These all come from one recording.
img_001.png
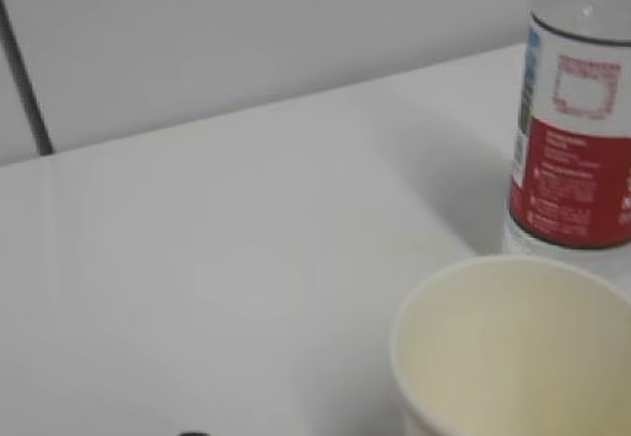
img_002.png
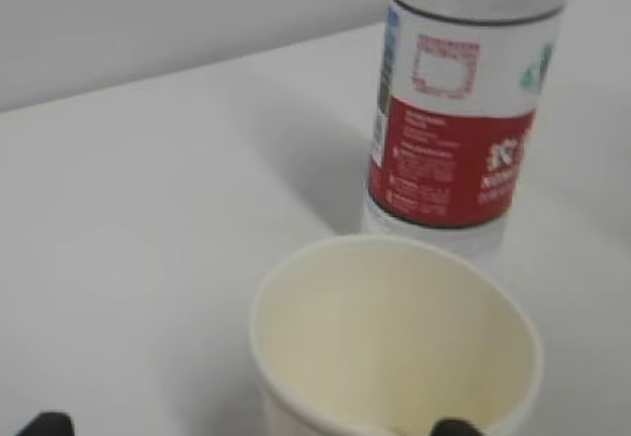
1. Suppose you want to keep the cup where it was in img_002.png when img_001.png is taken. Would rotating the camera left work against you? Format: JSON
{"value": "yes"}
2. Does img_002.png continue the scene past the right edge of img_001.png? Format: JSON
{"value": "yes"}
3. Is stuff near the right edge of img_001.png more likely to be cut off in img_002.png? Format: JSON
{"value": "no"}
